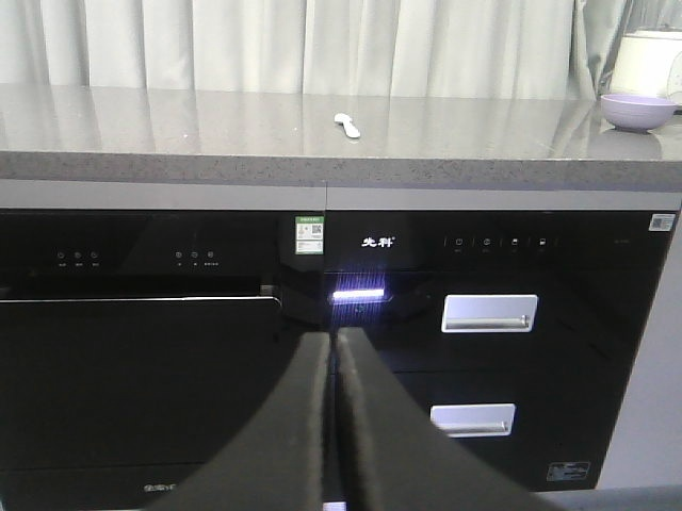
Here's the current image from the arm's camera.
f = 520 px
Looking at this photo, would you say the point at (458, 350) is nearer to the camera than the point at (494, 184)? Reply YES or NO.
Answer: NO
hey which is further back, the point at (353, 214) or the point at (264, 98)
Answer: The point at (264, 98)
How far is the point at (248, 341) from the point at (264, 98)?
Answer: 0.610 meters
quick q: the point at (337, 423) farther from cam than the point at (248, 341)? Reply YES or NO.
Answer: NO
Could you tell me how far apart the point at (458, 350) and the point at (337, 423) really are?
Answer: 0.881 meters
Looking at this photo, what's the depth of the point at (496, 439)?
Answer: 1.034 meters
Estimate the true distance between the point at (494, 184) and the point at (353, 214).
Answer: 0.223 meters
